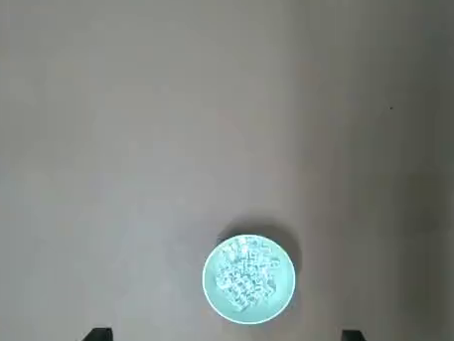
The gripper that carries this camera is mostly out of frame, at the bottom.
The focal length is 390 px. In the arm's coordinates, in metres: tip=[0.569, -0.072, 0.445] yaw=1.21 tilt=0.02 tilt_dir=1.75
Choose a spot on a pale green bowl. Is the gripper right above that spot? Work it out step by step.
Pale green bowl: at (264, 311)
Spot straight below the gripper: (243, 210)
Gap right in the image ≈ 0.031 m
Gap up in the image ≈ -0.151 m
Image right, in the arm's axes = (cos(yaw), sin(yaw)) = (cos(1.21), sin(1.21)) = (0.353, 0.936)
Image up, in the arm's axes = (-sin(yaw), cos(yaw)) = (-0.936, 0.353)
Move = gap right × image right + gap up × image up = 0.031 × (0.353, 0.936) + (-0.151) × (-0.936, 0.353) = (0.152, -0.024) m
New position = tip + move = (0.569, -0.072) + (0.152, -0.024) = (0.721, -0.096) m
Length of the move = √(0.152² + (-0.024)²) = 0.154 m
Lined up (within 0.02 m)? 0.154 ≥ 0.02, so no
